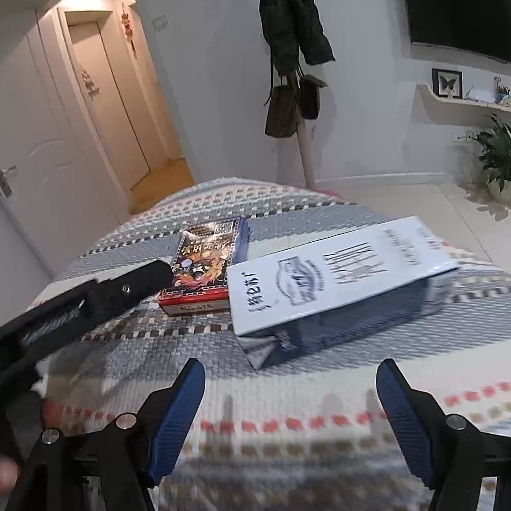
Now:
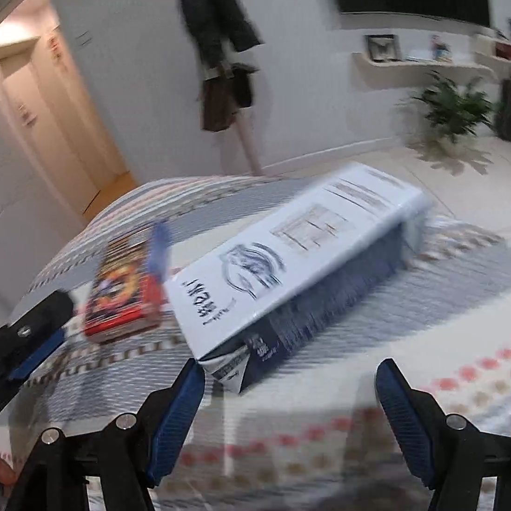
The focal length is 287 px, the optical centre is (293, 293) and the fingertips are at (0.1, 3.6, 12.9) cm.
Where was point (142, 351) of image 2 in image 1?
[216, 329]
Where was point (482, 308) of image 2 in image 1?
[501, 342]
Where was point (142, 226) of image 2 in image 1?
[225, 219]
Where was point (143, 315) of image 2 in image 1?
[227, 298]
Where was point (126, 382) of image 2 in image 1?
[195, 353]
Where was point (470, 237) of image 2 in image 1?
[501, 283]
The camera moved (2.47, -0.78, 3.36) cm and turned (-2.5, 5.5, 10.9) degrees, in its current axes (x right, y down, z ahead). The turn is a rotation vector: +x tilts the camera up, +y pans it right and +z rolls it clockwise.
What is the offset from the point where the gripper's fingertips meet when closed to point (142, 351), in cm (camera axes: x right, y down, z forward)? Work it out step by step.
In image 1: (216, 329)
Lens distortion: too large to triangulate
Depth by eye ≈ 15.8 cm
Right of the camera ≈ -9.3 cm
Down from the camera ≈ 3.6 cm
From the fingertips = (right, down, depth) - fingertips = (-9.3, 3.6, 15.8) - (0.1, 3.6, 12.9) = (-9.4, 0.0, 2.9) cm
Between the fingers? no
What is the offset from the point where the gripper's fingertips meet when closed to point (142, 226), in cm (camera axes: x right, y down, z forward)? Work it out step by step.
In image 1: (225, 219)
Lens distortion: too large to triangulate
Depth by eye ≈ 20.3 cm
Right of the camera ≈ -12.0 cm
Down from the camera ≈ -5.4 cm
From the fingertips = (right, down, depth) - fingertips = (-12.0, -5.4, 20.3) - (0.1, 3.6, 12.9) = (-12.1, -9.0, 7.4) cm
Between the fingers? no
